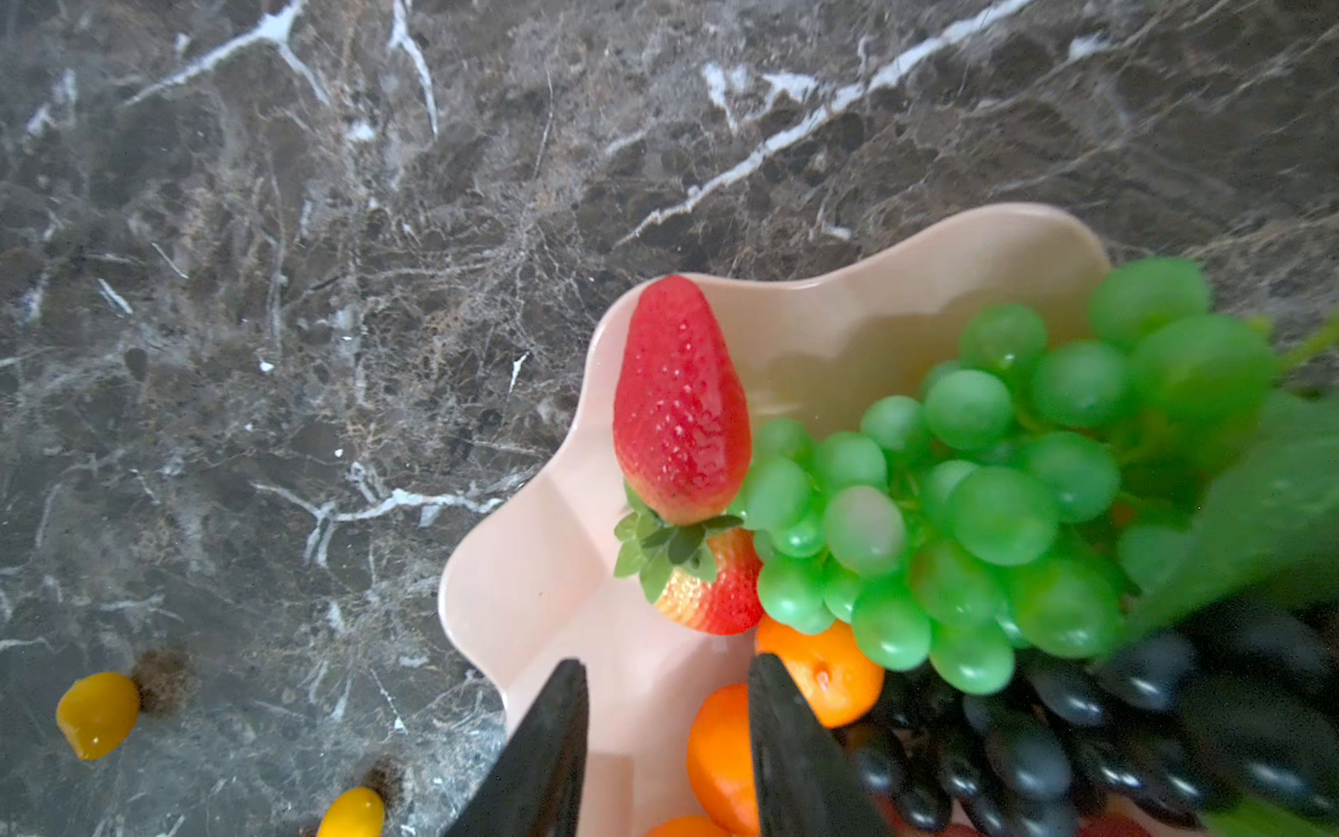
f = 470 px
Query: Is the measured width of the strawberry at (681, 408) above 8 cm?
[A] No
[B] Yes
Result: A
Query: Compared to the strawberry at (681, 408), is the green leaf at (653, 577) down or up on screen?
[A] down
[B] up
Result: A
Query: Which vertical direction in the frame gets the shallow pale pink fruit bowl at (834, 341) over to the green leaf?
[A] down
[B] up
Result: A
